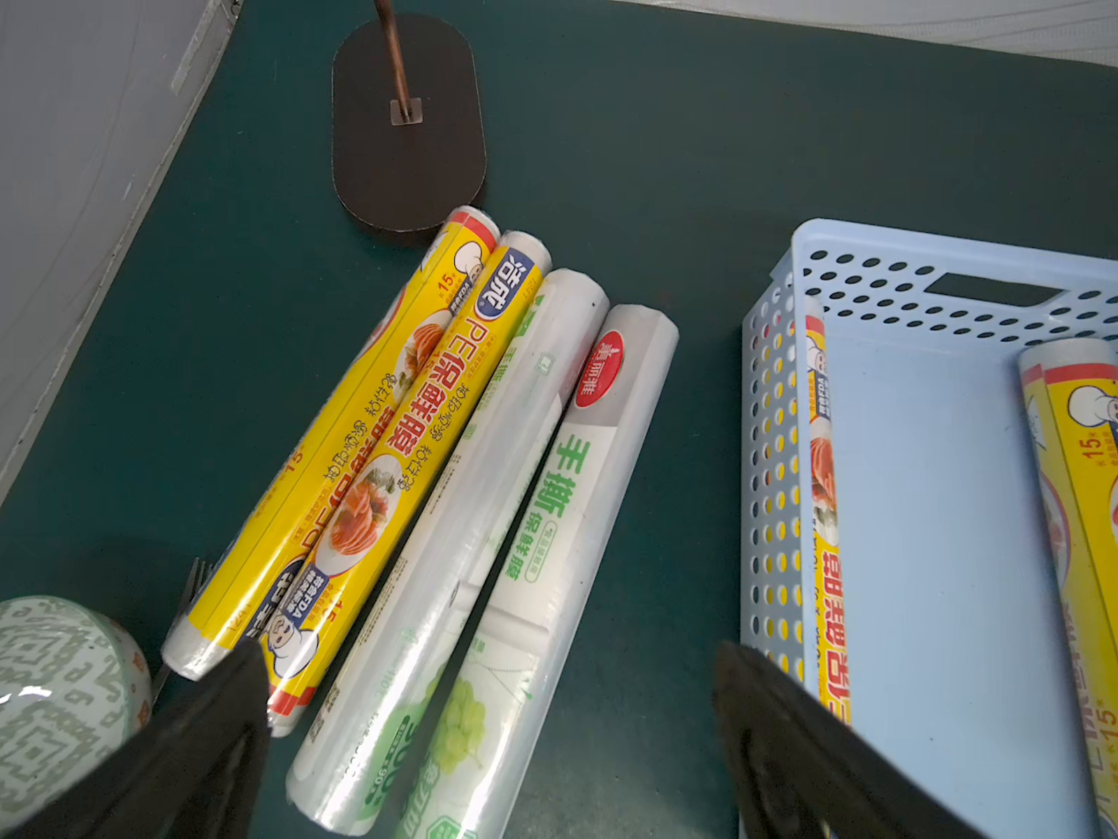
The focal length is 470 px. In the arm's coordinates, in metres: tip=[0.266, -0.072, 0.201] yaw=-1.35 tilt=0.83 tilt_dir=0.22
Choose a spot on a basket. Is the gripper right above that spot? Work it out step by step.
Basket: pixel (935, 304)
Spot straight below the gripper: (499, 627)
Offset right in the image: about 0.275 m
Offset up in the image: about 0.171 m
Image right, in the arm's axes = (cos(yaw), sin(yaw)) = (cos(-1.35), sin(-1.35)) = (0.219, -0.976)
Image up, in the arm's axes = (-sin(yaw), cos(yaw)) = (0.976, 0.219)
Move = offset right * image right + offset up * image up = 0.275 * (0.219, -0.976) + 0.171 * (0.976, 0.219) = (0.227, -0.231) m
New position = tip + move = (0.266, -0.072) + (0.227, -0.231) = (0.493, -0.303) m
Length of the move = sqrt(0.227^2 + (-0.231)^2) = 0.324 m
Lined up (within 0.02 m)? 0.324 >= 0.02, so no
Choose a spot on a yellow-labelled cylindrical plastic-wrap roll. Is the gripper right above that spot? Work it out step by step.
Yellow-labelled cylindrical plastic-wrap roll: pixel (311, 621)
Spot straight below the gripper: (499, 627)
Offset right in the image: about -0.097 m
Offset up in the image: about 0.002 m
Image right, in the arm's axes = (cos(yaw), sin(yaw)) = (cos(-1.35), sin(-1.35)) = (0.219, -0.976)
Image up, in the arm's axes = (-sin(yaw), cos(yaw)) = (0.976, 0.219)
Move = offset right * image right + offset up * image up = -0.097 * (0.219, -0.976) + 0.002 * (0.976, 0.219) = (-0.019, 0.095) m
New position = tip + move = (0.266, -0.072) + (-0.019, 0.095) = (0.247, 0.023) m
Length of the move = sqrt((-0.019)^2 + 0.095^2) = 0.097 m
Lined up (within 0.02 m)? 0.097 >= 0.02, so no
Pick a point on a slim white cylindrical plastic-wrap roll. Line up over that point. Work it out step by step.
Slim white cylindrical plastic-wrap roll: pixel (367, 721)
Spot straight below the gripper: (499, 627)
Offset right in the image: about -0.063 m
Offset up in the image: about -0.038 m
Image right, in the arm's axes = (cos(yaw), sin(yaw)) = (cos(-1.35), sin(-1.35)) = (0.219, -0.976)
Image up, in the arm's axes = (-sin(yaw), cos(yaw)) = (0.976, 0.219)
Move = offset right * image right + offset up * image up = -0.063 * (0.219, -0.976) + (-0.038) * (0.976, 0.219) = (-0.051, 0.053) m
New position = tip + move = (0.266, -0.072) + (-0.051, 0.053) = (0.215, -0.019) m
Length of the move = sqrt((-0.051)^2 + 0.053^2) = 0.074 m
Lined up to begin with (within 0.02 m)? 0.074 >= 0.02, so no
